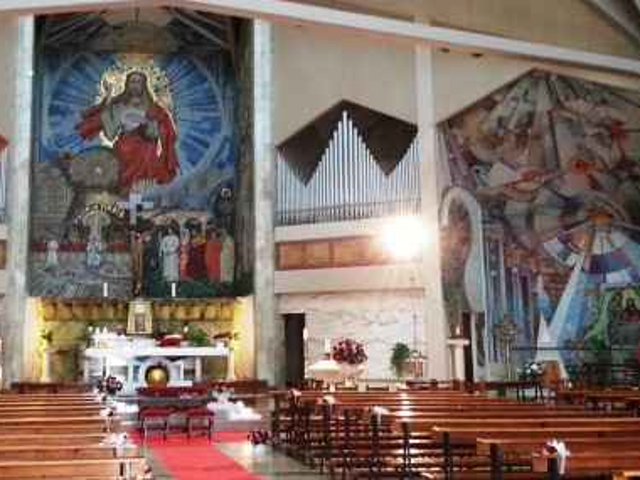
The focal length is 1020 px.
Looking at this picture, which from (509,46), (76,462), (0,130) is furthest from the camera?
(0,130)

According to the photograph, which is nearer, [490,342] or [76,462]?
[76,462]

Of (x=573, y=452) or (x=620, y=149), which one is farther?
(x=620, y=149)

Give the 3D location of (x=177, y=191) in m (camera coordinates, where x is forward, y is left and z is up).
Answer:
(22.45, 3.15, 1.08)

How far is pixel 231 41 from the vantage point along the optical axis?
2299cm

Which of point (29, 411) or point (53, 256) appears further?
point (53, 256)

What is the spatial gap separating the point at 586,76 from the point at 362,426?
5813 millimetres

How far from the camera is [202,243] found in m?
22.1

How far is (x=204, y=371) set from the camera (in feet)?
67.7

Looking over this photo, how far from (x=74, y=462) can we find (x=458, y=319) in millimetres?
12961

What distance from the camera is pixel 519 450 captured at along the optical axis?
18.2 ft

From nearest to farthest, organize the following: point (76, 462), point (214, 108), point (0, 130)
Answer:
1. point (76, 462)
2. point (0, 130)
3. point (214, 108)

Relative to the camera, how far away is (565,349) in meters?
16.2

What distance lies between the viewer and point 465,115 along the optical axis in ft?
56.2

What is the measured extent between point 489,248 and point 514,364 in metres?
1.88

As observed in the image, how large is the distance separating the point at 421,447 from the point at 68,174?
15.5 metres

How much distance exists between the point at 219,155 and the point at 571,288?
9.20m

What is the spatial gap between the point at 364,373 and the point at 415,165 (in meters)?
3.66

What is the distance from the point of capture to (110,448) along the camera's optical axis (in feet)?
17.2

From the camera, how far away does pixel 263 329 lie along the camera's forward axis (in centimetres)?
1952

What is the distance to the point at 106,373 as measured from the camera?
16519mm

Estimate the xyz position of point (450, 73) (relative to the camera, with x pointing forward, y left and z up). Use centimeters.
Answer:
(1717, -217, 279)

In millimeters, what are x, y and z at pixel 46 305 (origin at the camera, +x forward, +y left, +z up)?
(20459, 5531, -1336)
